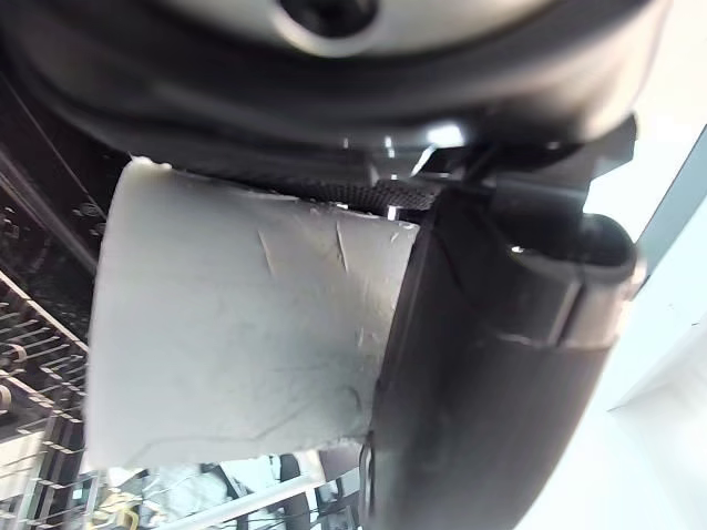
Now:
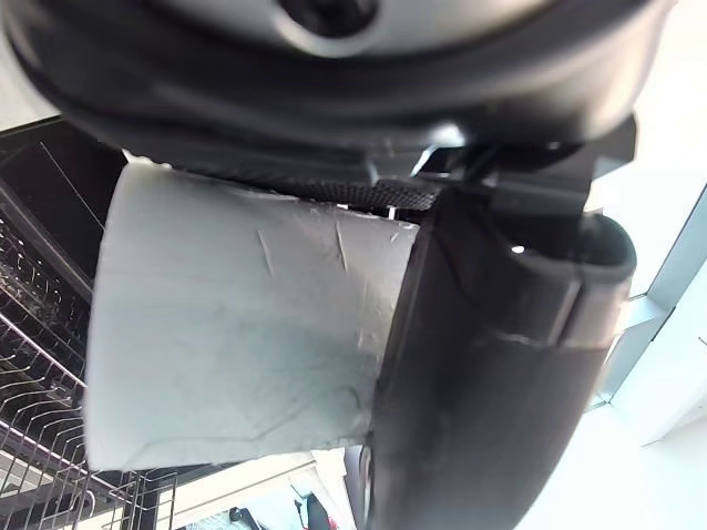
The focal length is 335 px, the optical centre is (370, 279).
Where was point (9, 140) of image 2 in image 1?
out of view
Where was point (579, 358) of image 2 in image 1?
on the gripper
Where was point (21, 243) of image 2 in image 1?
out of view
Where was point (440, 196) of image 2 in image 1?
on the gripper
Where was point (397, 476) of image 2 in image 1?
on the gripper
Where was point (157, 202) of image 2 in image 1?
moved
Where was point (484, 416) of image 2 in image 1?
on the gripper
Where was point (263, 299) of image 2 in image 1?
moved
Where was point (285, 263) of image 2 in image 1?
moved
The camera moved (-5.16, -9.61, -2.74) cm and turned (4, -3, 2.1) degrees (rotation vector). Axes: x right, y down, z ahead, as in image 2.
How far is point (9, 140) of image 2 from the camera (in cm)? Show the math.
Match in image 1: out of view, so can't triangulate
Depth by eye ≈ 29.4 cm
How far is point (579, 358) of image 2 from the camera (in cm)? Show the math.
Match in image 1: it moves with the camera, so can't triangulate
Depth by eye ≈ 6.1 cm
